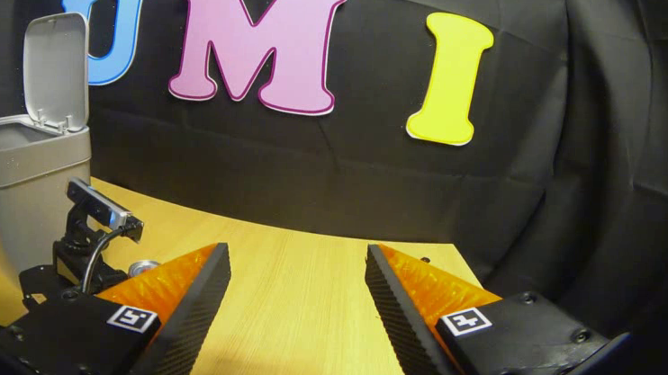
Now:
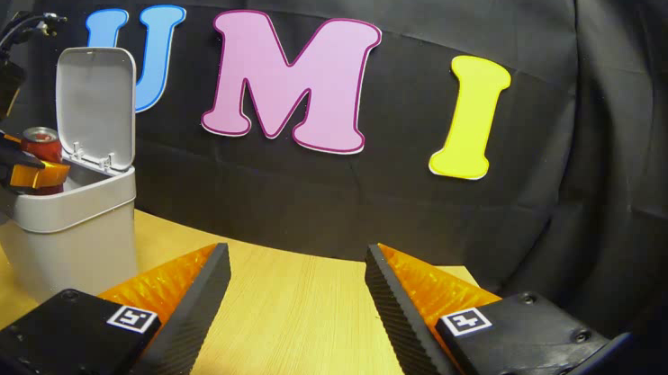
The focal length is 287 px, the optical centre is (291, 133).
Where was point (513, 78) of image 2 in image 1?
[496, 38]
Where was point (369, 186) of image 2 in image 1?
[342, 152]
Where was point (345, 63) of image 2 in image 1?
[311, 20]
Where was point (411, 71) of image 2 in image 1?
[383, 28]
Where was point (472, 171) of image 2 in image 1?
[455, 136]
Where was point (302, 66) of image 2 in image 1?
[267, 25]
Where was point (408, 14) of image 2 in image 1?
out of view
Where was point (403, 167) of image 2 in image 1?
[380, 132]
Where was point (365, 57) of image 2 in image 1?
[331, 13]
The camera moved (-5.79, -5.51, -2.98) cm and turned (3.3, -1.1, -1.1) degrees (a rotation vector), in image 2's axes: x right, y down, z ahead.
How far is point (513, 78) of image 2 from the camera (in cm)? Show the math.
Match in image 1: (496, 38)
Lens distortion: too large to triangulate
Depth by eye ≈ 52.9 cm
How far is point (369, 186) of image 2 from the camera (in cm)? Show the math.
Match in image 1: (342, 152)
Lens distortion: too large to triangulate
Depth by eye ≈ 62.5 cm
